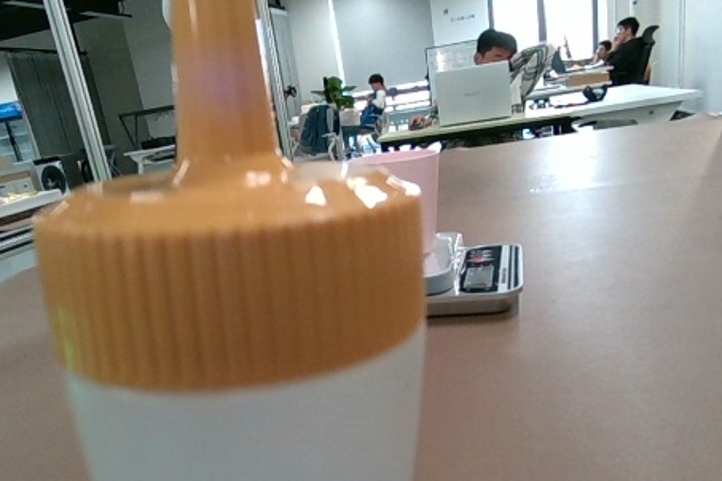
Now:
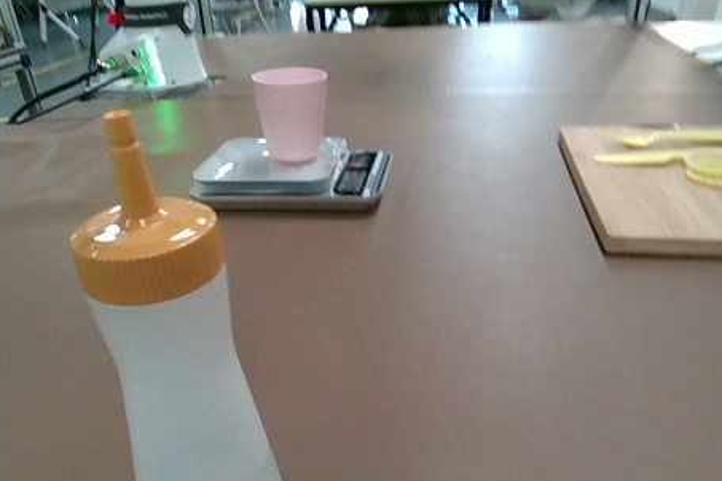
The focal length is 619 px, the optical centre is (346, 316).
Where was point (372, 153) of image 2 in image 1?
[494, 247]
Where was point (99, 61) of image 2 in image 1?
hidden
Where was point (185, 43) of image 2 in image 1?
hidden
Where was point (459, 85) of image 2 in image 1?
[568, 181]
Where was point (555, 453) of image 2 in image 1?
out of view
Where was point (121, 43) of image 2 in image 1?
hidden
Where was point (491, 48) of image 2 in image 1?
[590, 148]
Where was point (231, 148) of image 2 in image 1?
hidden
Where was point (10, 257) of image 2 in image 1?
[54, 391]
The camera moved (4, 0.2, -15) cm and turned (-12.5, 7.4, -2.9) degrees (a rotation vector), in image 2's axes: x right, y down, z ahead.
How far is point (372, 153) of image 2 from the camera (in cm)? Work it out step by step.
In image 1: (494, 247)
Lens distortion: small
Without the rotation = (494, 247) rotated by (12.5, -7.4, 2.9) degrees = (423, 114)
Shift in x = 423 − 372 = 51 px
Pixels from centre = 423 − 346 = 77 px
Depth = (focal length × move right − pixels from centre × move ahead) / shift = (619 × 4 − 77 × (-15)) / 51 = (2476 − (-1155)) / 51 = 3631 / 51 = 71.2 cm
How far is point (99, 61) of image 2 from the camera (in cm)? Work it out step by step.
In image 1: hidden, so can't triangulate
Estimated depth ≈ 114.8 cm
